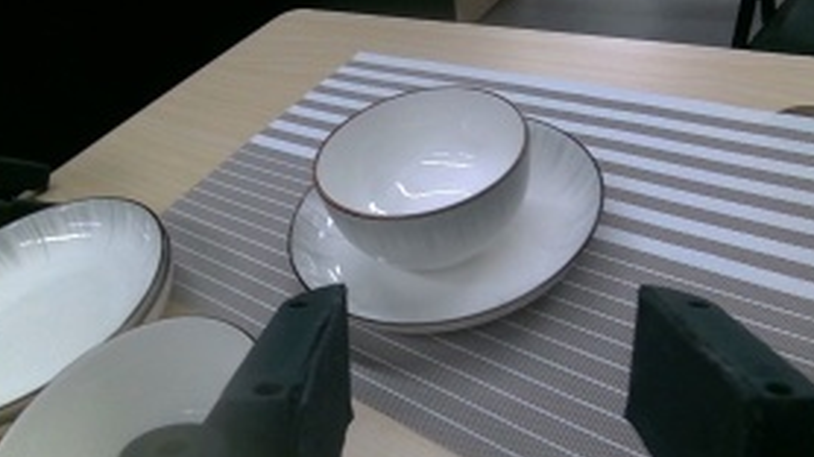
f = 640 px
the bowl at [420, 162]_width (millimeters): 112
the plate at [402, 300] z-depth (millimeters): 351
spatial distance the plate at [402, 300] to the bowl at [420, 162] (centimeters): 8
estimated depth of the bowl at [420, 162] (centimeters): 36
